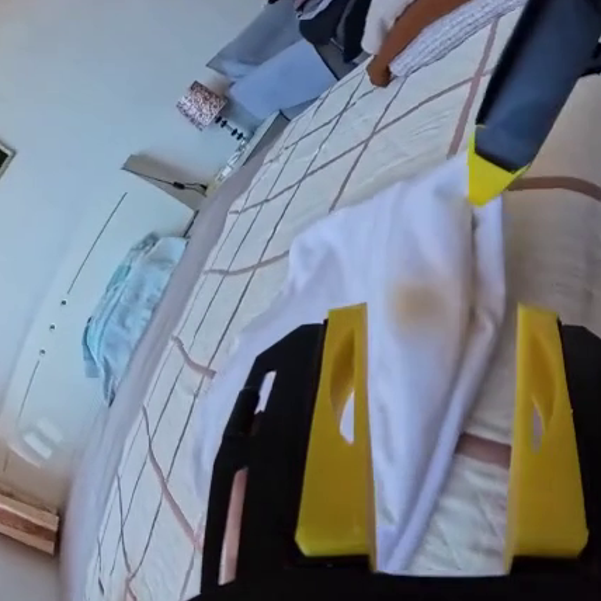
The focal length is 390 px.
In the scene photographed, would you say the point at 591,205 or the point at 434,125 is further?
the point at 434,125

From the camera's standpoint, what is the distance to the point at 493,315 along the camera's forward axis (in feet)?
0.717

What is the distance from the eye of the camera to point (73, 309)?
2.206 m

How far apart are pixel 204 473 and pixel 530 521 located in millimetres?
506

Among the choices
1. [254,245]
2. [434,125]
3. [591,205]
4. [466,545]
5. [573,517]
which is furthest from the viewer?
[254,245]

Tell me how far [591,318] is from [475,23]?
1.657ft

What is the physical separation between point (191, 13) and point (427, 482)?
3.443 metres

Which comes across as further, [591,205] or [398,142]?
[398,142]

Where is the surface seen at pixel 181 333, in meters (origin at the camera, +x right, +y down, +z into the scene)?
(-0.309, 0.081, 1.019)

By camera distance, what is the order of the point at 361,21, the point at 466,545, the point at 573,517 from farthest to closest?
1. the point at 361,21
2. the point at 466,545
3. the point at 573,517

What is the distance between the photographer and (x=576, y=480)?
0.184 feet

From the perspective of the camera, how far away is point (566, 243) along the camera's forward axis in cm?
22.4

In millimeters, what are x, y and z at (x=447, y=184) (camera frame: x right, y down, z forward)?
(109, -91, 281)

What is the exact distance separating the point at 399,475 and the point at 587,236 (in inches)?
8.16

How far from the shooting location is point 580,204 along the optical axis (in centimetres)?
23.2

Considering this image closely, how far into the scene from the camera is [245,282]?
0.728 meters

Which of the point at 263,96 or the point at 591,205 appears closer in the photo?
the point at 591,205

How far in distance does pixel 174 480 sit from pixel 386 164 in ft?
1.834

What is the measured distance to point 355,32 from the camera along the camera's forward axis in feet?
1.941

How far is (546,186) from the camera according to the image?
9.84 inches

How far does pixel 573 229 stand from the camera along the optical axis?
226 millimetres

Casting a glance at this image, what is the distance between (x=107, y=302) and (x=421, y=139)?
6.625 ft

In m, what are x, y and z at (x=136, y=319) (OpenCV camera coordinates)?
(-0.803, 0.085, 1.890)
